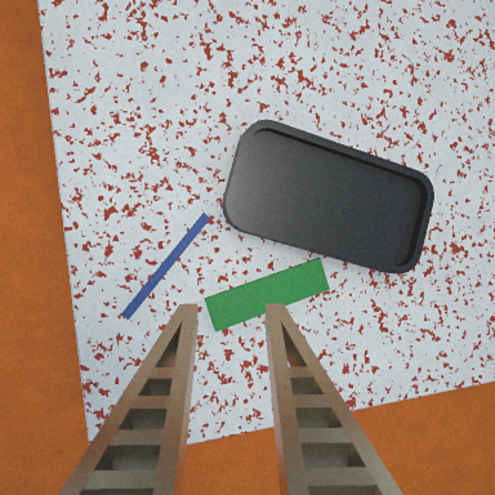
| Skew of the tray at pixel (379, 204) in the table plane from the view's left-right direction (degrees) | 15 |
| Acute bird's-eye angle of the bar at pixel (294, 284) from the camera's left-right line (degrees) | 18 |
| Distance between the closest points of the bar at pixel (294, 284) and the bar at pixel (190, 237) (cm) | 4.5 |
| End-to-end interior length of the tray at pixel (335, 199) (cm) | 20.3 |
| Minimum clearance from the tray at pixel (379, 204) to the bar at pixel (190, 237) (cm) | 1.4 |
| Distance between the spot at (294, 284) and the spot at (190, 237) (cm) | 11.7 |
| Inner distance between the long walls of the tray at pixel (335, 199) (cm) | 9.7 |
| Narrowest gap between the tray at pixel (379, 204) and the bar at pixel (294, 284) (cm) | 0.4 |
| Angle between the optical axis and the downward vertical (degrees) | 13 |
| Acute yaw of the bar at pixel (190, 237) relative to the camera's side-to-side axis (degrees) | 51 |
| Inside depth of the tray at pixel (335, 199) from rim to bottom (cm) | 1.2 |
